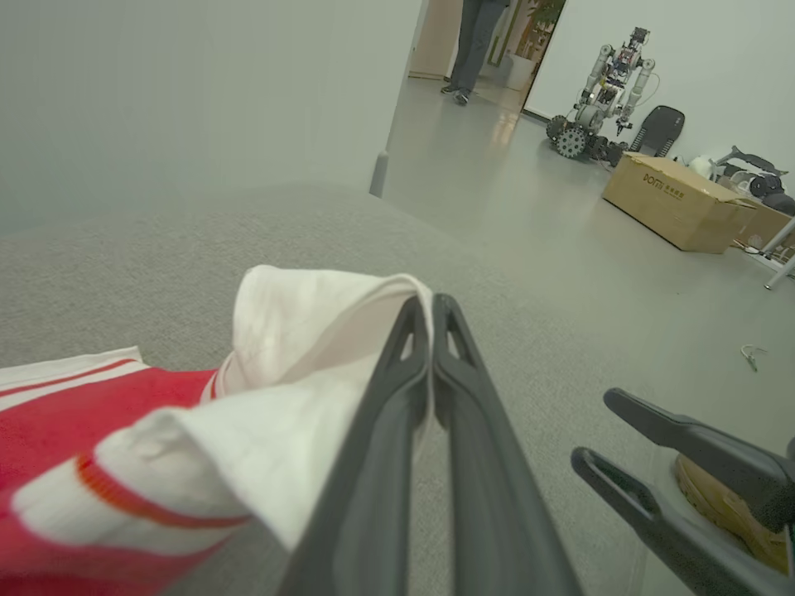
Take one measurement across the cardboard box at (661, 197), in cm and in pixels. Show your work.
Actual span ~ 74.3 cm
Endpoints: (614, 172), (736, 236)
Apparent span = sqrt((736 - 614)**2 + (236 - 172)**2) = 138 px
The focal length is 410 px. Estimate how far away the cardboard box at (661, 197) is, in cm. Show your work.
Distance = focal length * actual span / apparent span = 410 * 74.3 / 138 = 220.7 cm
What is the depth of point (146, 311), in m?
0.263
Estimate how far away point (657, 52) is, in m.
3.106
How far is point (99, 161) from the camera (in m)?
0.578
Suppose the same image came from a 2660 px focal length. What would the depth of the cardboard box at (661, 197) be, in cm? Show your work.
Distance = focal length * actual span / apparent span = 2660 * 74.3 / 138 = 1432.2 cm
